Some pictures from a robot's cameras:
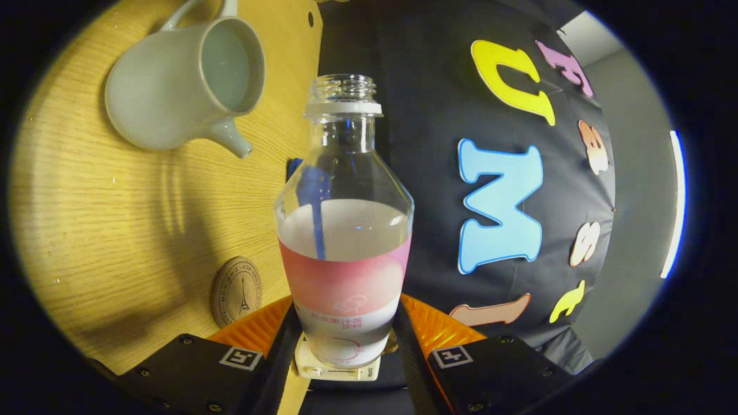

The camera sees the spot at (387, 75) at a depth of 50 centimeters.
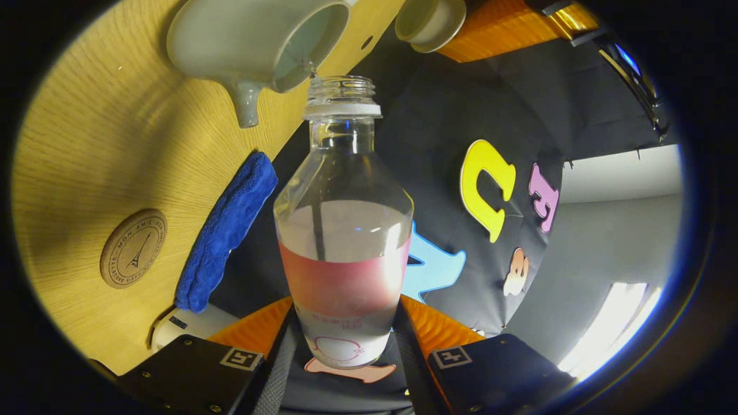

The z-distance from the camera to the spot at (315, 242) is 7 centimeters.
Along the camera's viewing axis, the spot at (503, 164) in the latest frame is 73 centimeters out.
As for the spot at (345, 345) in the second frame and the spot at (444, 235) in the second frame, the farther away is the spot at (444, 235) in the second frame.
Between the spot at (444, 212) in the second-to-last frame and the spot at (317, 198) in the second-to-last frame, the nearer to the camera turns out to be the spot at (317, 198) in the second-to-last frame.
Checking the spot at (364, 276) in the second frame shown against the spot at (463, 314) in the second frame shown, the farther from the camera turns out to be the spot at (463, 314) in the second frame shown.
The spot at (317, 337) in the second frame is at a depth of 10 centimeters.
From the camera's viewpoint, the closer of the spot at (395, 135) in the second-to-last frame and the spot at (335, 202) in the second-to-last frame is the spot at (335, 202) in the second-to-last frame.
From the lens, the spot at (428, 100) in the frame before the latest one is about 50 centimeters away.
